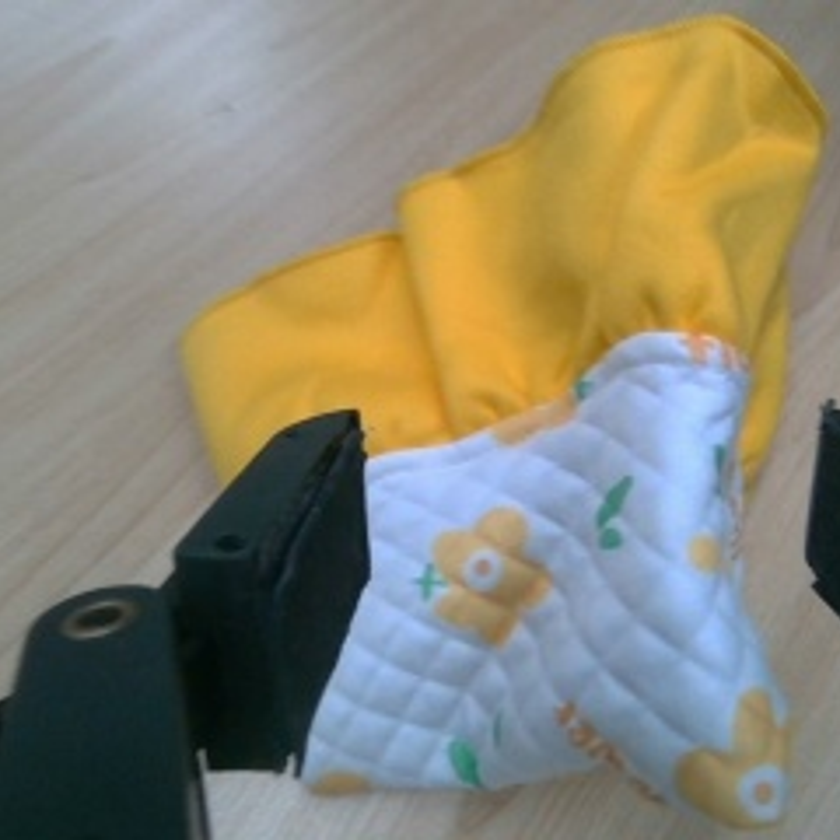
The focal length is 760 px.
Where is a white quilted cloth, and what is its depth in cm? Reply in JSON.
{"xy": [554, 649], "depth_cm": 14.8}
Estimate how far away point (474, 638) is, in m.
0.166
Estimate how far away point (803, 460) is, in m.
0.229
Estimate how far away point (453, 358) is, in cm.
19.0
